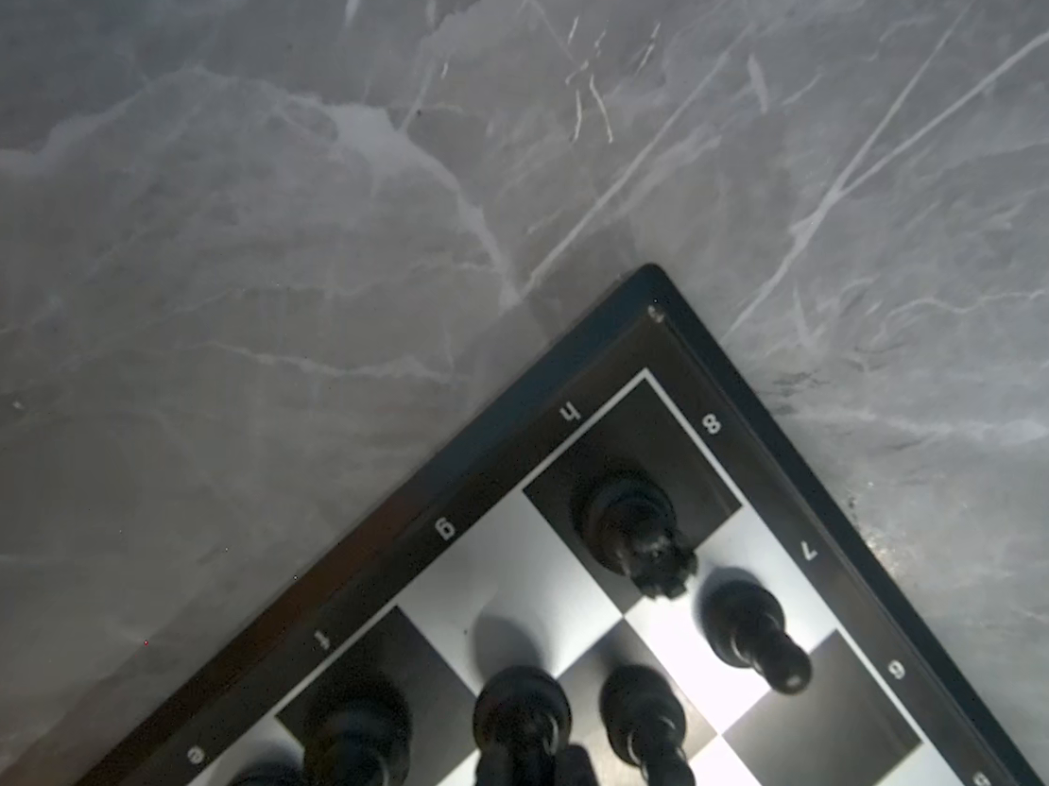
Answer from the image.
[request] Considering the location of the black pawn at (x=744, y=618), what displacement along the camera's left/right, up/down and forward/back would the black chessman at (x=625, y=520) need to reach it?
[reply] Right: 2.3 centimeters, down: 1.8 centimeters, forward: 0.2 centimeters
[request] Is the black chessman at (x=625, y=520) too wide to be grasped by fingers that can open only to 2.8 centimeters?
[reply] No
